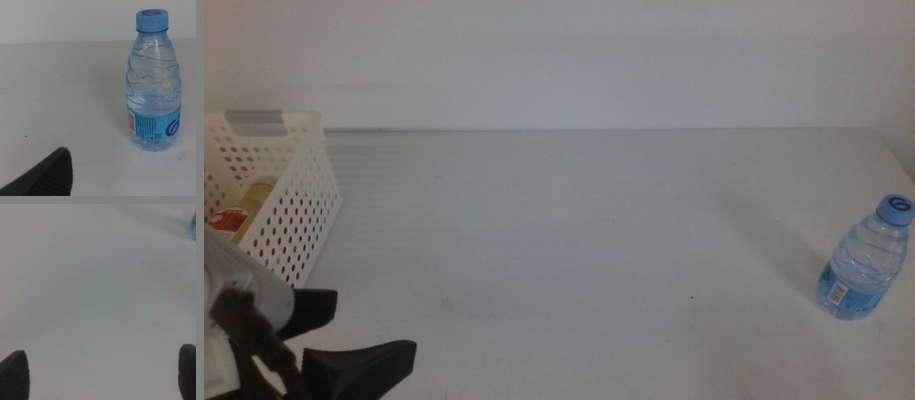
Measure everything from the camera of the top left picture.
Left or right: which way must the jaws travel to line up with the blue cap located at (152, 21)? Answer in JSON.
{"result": "right"}
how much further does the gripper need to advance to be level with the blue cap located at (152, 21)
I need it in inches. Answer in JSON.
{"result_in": 5.3}
